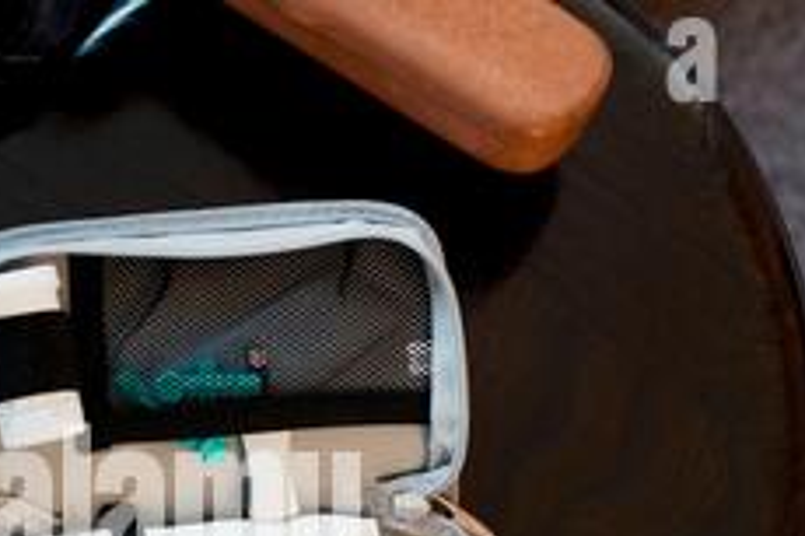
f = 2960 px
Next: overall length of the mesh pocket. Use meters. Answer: about 0.105 metres
